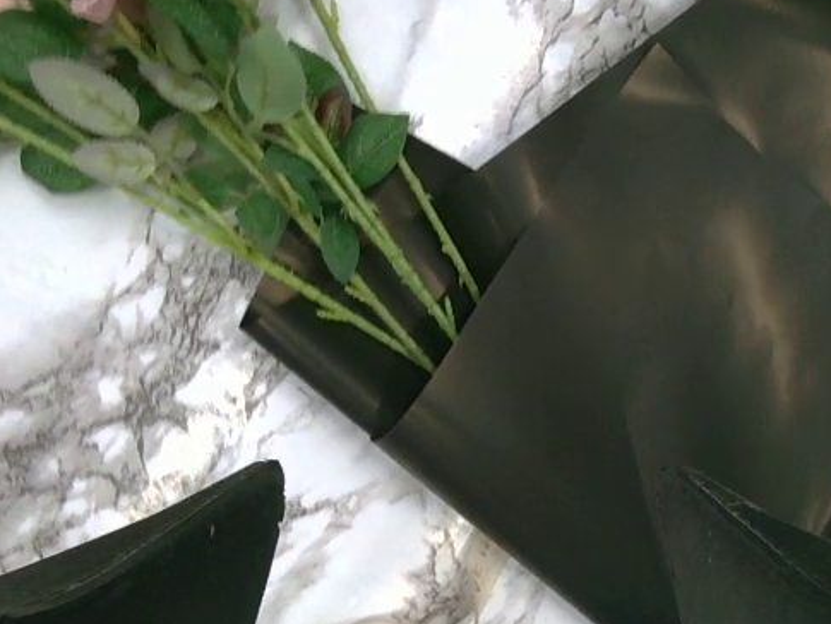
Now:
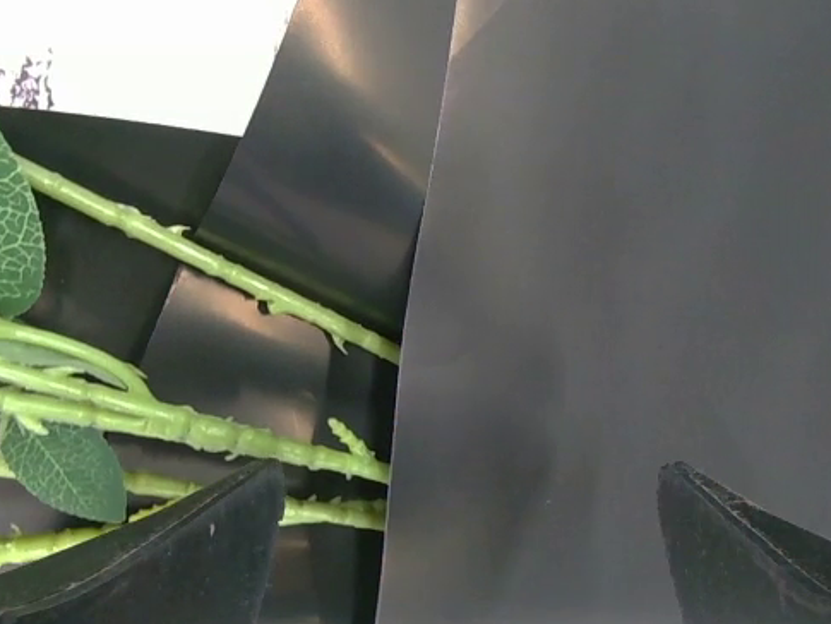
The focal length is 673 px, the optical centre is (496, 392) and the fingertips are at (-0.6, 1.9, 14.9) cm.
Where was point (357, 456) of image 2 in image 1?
[448, 320]
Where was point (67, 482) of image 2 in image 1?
[335, 256]
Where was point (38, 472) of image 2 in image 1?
[329, 245]
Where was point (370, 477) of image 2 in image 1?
[449, 335]
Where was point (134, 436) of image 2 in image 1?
[376, 249]
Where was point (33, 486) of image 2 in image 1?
[323, 250]
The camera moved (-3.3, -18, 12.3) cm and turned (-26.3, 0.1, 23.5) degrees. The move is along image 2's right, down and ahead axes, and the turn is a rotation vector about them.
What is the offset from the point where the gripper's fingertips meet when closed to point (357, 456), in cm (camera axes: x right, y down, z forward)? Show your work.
In image 1: (448, 320)
Lens distortion: small
Without the rotation = (448, 320) rotated by (26.3, -0.1, -23.5) degrees = (340, 8)
Parallax in y = 8 − 456 = -448 px
Pixels from centre = 8 − 392 = -384 px
Depth = (focal length × move down − pixels from centre × move ahead) / parallax = (673 × (-18) − (-384) × 12.3) / (-448) = (-12114 − (-4723.2)) / (-448) = -7390.8 / (-448) = 16.5 cm
Right of the camera = (x − centre x) × depth / focal length = (357 − 496) × 16.5 / 673 = -3.4 cm
Down from the camera = (y − centre y) × depth / focal length = (456 − 392) × 16.5 / 673 = 1.6 cm
From the fingertips = (right, down, depth) − fingertips = (-3.4, 1.6, 16.5) − (-0.6, 1.9, 14.9) = (-2.8, -0.3, 1.6) cm
Would the fingertips close on that exact spot? maybe
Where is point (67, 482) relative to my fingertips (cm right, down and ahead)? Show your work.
In image 1: (335, 256)
Lens distortion: small
Without the rotation = (335, 256) rotated by (26.3, -0.1, -23.5) degrees = (180, -15)
Parallax in y = -15 − 482 = -497 px
Pixels from centre = -15 − 392 = -407 px
Depth = (focal length × move down − pixels from centre × move ahead) / parallax = (673 × (-18) − (-407) × 12.3) / (-497) = (-12114 − (-5006.1)) / (-497) = -7107.9 / (-497) = 14.3 cm
Right of the camera = (x − centre x) × depth / focal length = (67 − 496) × 14.3 / 673 = -9.1 cm
Down from the camera = (y − centre y) × depth / focal length = (482 − 392) × 14.3 / 673 = 1.9 cm
From the fingertips = (right, down, depth) − fingertips = (-9.1, 1.9, 14.3) − (-0.6, 1.9, 14.9) = (-8.5, 0.0, -0.6) cm
Would the fingertips close on that exact spot? no
